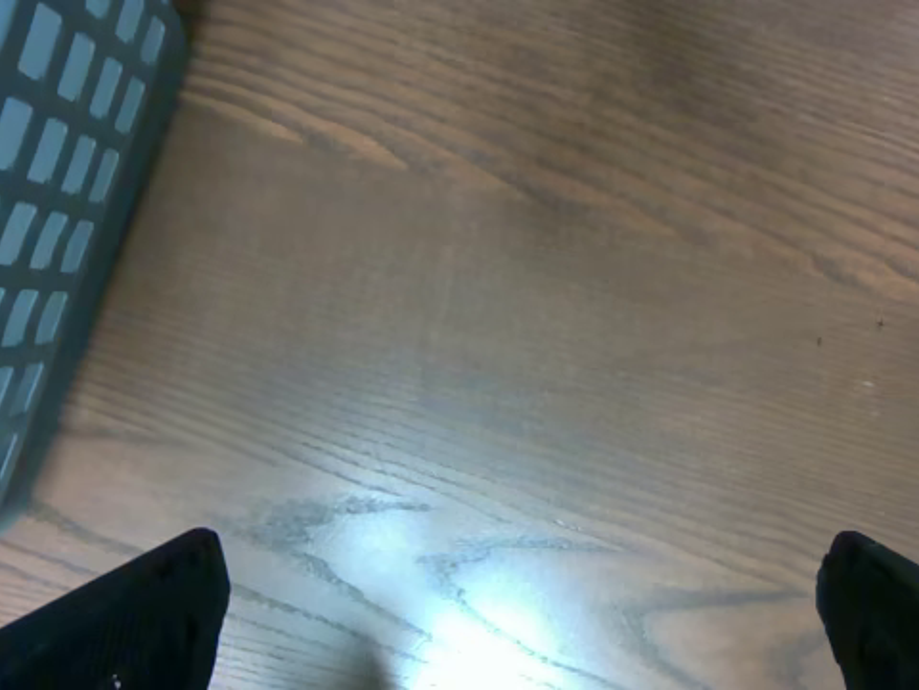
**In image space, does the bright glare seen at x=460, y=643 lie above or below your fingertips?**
Below.

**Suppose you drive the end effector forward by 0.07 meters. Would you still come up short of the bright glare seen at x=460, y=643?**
Yep.

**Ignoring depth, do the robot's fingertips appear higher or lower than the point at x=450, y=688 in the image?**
Higher.

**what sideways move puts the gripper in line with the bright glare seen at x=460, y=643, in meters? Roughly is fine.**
Left by 0.04 meters.

